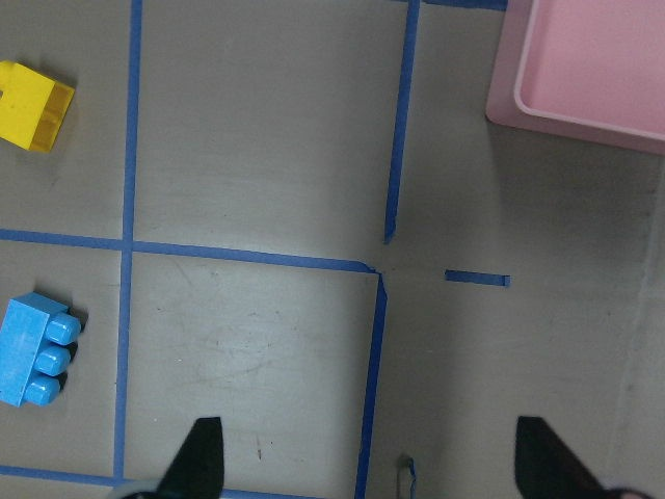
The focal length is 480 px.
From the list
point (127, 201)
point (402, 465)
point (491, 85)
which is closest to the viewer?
point (491, 85)

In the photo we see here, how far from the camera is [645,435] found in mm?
464

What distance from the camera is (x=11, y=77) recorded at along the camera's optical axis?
1.319 ft

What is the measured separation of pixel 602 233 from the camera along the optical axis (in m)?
0.441

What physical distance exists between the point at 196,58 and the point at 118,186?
0.136 meters

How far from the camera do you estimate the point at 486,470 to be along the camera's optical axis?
472 millimetres

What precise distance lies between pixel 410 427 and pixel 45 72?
1.549 feet

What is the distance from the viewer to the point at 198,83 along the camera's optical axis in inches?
16.92

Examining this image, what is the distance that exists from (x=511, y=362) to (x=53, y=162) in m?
0.465

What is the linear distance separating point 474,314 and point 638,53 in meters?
0.270

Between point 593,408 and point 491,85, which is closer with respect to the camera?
point 491,85

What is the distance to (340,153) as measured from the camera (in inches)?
17.15

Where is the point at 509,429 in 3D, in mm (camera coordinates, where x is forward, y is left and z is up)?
(466, -169, -173)

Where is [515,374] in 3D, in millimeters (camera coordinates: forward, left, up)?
(459, -172, -117)

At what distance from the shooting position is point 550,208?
43.9 cm

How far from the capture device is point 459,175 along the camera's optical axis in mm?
436

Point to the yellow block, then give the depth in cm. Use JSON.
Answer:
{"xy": [32, 105], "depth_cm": 40.5}

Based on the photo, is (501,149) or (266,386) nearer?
(501,149)
